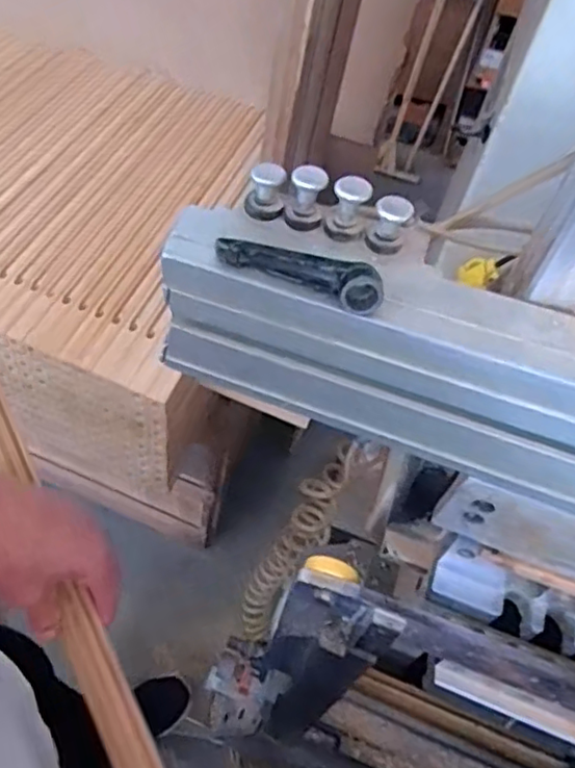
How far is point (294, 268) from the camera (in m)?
0.332
